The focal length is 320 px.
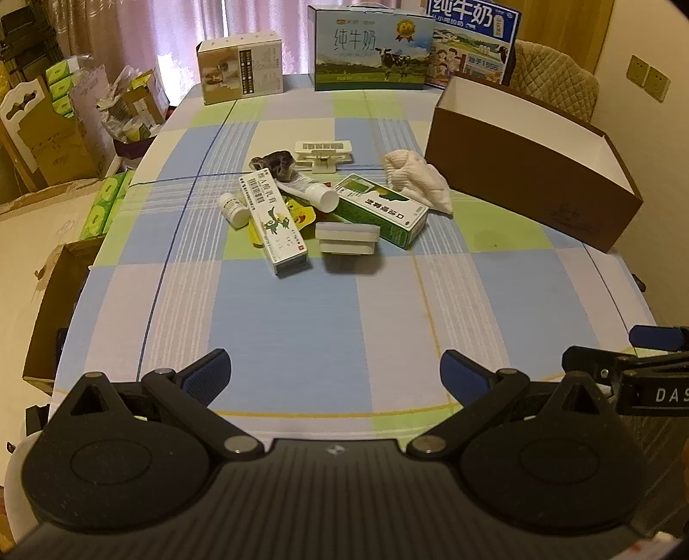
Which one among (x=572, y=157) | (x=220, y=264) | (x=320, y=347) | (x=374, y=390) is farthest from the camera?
(x=572, y=157)

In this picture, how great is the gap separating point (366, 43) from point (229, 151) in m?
0.391

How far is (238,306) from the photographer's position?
311 mm

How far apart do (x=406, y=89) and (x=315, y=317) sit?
64.1 cm

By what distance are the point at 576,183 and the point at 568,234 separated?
9.2 centimetres

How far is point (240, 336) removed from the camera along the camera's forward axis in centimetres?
29.0

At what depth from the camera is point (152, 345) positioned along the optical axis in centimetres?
27.7

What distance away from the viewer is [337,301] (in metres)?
0.319

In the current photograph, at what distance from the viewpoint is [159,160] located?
1.551ft

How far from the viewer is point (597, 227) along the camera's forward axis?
0.358 m

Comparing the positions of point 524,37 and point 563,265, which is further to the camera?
point 524,37

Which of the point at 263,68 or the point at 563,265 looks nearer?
the point at 563,265

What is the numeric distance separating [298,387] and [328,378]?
27mm

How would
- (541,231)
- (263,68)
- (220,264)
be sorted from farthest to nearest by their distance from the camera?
1. (263,68)
2. (541,231)
3. (220,264)

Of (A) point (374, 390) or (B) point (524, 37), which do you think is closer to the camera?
(A) point (374, 390)

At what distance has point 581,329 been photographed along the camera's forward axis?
0.980 ft

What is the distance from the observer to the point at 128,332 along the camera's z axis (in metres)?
0.283

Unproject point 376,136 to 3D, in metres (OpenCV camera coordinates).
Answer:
(0.070, -0.240, 0.525)

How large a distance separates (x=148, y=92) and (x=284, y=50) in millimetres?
764

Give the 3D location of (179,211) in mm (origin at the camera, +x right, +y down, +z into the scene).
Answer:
(-213, -84, 396)

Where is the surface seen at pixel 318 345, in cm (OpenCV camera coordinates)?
(-1.6, 6.6, 28.9)

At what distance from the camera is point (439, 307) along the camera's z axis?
0.318 metres

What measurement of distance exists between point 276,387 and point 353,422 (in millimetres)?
73
